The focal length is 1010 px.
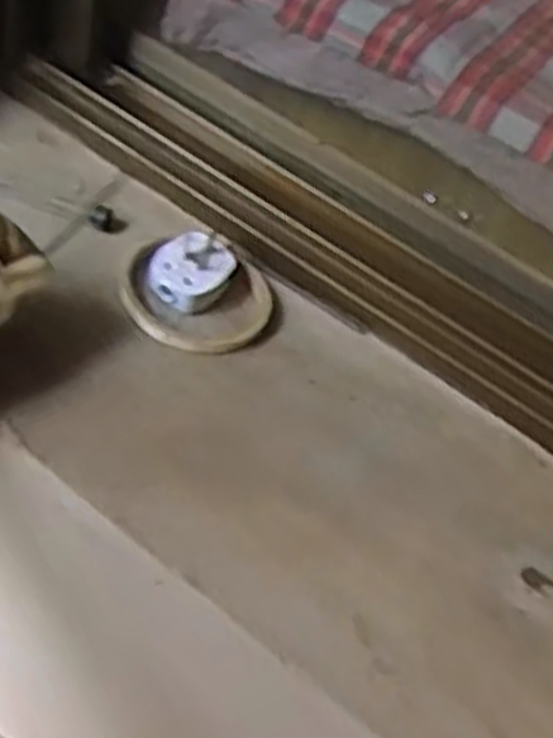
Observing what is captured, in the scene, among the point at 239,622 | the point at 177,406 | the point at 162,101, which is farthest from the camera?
the point at 162,101

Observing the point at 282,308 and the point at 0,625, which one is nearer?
the point at 282,308

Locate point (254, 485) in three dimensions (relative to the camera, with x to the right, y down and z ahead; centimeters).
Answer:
(-1.2, 6.3, 54.9)

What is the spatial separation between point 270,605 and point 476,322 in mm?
233

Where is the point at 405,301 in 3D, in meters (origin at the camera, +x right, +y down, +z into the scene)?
(0.078, -0.041, 0.650)

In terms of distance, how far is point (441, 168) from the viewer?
1.677m

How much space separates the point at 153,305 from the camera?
23.62 inches

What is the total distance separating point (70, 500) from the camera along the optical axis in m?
0.547

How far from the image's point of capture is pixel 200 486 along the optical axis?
0.543 metres

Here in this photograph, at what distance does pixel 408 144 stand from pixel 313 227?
1.087m

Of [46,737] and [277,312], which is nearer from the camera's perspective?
[277,312]

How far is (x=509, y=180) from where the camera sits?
5.203ft

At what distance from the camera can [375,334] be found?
637mm

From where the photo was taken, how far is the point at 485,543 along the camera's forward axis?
56.0cm

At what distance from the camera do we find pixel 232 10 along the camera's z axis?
168.6 centimetres

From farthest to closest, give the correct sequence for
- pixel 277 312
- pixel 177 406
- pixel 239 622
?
pixel 277 312 → pixel 177 406 → pixel 239 622

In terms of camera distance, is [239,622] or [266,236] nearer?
[239,622]

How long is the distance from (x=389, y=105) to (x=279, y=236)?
3.493ft

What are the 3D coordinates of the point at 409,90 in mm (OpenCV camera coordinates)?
(200, -430, 1637)

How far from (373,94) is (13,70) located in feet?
3.541

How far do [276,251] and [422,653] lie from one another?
27.1 centimetres

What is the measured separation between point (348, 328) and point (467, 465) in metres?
0.110

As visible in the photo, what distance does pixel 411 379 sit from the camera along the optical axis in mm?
612
